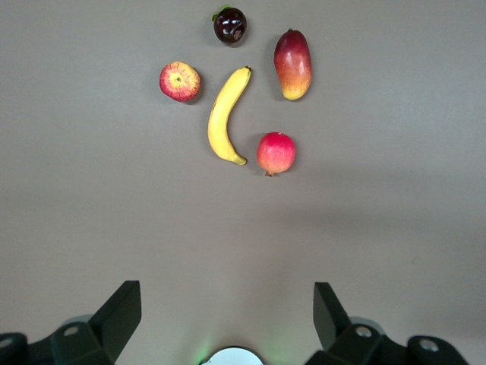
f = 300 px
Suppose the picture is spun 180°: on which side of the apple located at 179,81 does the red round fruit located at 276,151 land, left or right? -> Left
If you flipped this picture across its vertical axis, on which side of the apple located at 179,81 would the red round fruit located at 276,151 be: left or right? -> Left
